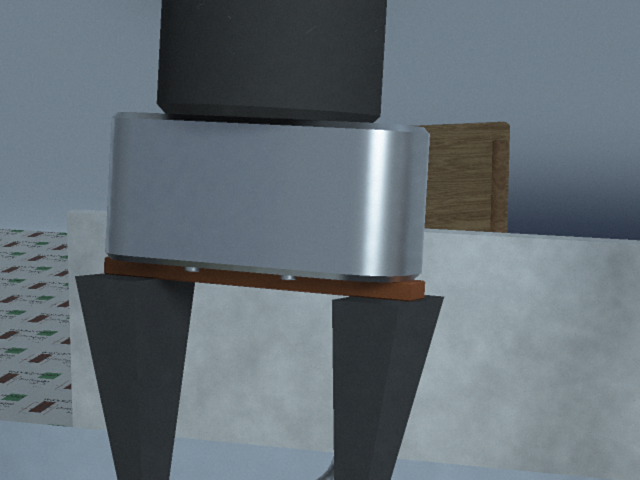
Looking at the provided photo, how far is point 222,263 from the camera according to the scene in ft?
1.600

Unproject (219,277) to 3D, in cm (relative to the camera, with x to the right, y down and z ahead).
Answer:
(-3.3, 1.2, 50.4)

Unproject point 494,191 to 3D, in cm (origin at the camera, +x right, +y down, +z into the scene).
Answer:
(30.7, -8.5, 269.5)

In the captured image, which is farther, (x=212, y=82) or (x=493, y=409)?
(x=493, y=409)

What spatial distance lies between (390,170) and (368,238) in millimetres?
22

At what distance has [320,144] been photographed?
47.4cm

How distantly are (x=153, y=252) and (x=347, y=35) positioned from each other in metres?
0.094

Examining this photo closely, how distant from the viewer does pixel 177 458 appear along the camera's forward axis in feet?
4.583

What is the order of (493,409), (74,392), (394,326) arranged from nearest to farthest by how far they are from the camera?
(394,326)
(493,409)
(74,392)

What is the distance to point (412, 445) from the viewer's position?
1.639m

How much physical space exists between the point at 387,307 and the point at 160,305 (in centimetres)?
9.0

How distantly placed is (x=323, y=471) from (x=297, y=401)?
0.998ft

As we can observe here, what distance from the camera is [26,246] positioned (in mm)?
5868

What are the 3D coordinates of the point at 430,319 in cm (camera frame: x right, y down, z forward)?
(3.6, 2.6, 49.8)

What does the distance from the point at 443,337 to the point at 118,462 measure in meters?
1.109

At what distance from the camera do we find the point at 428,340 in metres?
0.502

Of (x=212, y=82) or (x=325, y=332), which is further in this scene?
(x=325, y=332)

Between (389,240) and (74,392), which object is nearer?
(389,240)

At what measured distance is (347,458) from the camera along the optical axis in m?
0.482

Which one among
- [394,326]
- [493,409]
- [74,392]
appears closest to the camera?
[394,326]

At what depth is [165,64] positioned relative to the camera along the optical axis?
0.487 metres

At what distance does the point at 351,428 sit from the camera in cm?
47.9

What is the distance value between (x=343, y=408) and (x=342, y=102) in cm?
9.5
